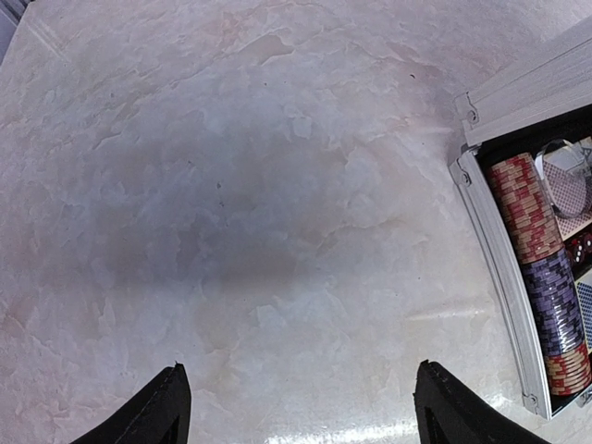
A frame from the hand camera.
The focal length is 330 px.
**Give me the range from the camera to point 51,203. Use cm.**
21.7 cm.

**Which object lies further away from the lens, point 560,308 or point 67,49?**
Point 67,49.

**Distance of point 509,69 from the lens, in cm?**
12.6 cm.

